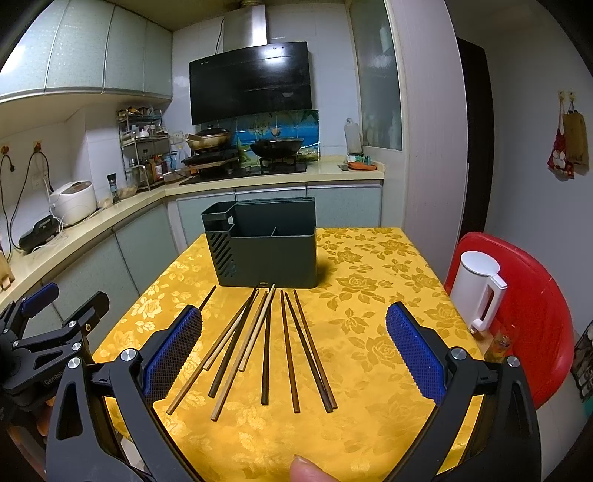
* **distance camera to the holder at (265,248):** 41.3 cm.
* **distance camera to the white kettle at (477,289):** 46.0 cm.
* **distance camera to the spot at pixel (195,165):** 119.5 cm.
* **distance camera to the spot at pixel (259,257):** 42.4 cm.
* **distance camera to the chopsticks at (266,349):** 31.2 cm.
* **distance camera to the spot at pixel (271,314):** 38.3 cm.
